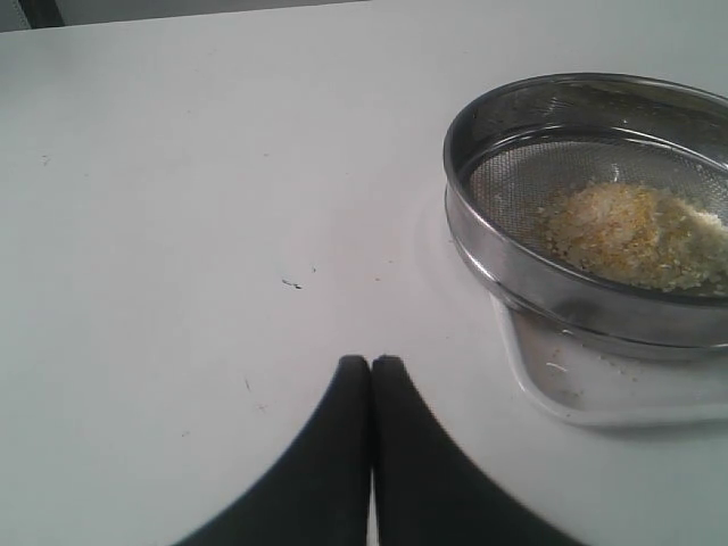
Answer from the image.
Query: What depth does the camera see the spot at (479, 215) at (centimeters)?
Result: 27.1 cm, roughly.
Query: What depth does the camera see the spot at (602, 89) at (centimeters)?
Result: 37.1 cm, roughly.
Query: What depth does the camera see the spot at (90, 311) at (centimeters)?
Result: 31.8 cm, roughly.
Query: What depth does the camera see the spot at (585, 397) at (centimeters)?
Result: 26.0 cm, roughly.
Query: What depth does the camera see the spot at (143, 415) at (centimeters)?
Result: 26.5 cm, roughly.
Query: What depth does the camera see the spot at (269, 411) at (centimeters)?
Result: 26.3 cm, roughly.
